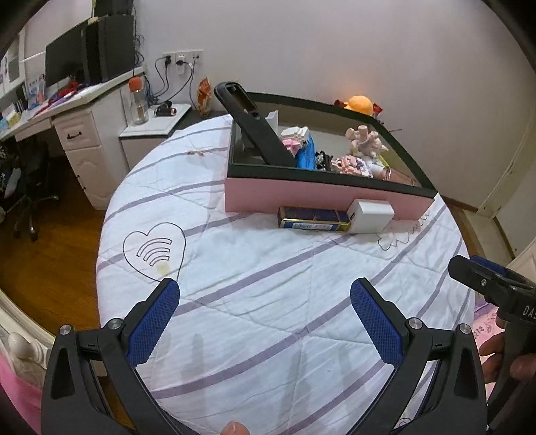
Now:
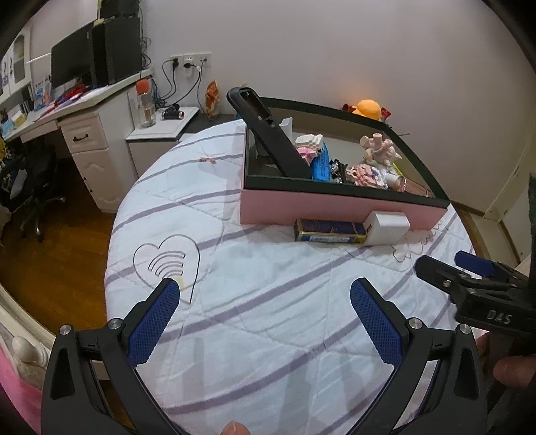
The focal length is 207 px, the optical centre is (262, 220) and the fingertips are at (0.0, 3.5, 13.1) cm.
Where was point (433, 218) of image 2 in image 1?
[419, 208]
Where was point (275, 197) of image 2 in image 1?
[258, 185]
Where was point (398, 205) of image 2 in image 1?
[382, 194]
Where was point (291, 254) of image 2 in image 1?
[274, 240]
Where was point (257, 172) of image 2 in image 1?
[241, 161]
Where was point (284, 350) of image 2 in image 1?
[267, 333]
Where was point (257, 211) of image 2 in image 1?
[241, 199]
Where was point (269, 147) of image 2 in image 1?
[253, 138]
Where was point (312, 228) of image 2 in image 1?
[294, 215]
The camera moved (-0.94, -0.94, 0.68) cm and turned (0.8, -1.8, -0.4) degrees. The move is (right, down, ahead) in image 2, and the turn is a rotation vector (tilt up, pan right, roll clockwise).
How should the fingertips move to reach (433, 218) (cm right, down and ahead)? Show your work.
Match in image 1: (419, 208)
Lens distortion: too large to triangulate
Estimated depth: about 21.6 cm
Right of the camera: about 23.9 cm
Down from the camera: about -0.3 cm
Offset = (right, down, depth) - fingertips = (23.9, -0.3, 21.6) - (0.0, 3.5, 13.1) = (23.9, -3.8, 8.5) cm
Would closing now pinch that exact spot? no
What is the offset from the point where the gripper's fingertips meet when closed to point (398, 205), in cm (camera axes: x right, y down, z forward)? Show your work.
Match in image 1: (382, 194)
Lens distortion: too large to triangulate
Estimated depth: about 19.5 cm
Right of the camera: about 15.2 cm
Down from the camera: about -1.6 cm
Offset = (right, down, depth) - fingertips = (15.2, -1.6, 19.5) - (0.0, 3.5, 13.1) = (15.2, -5.1, 6.4) cm
Would closing now pinch that exact spot? no
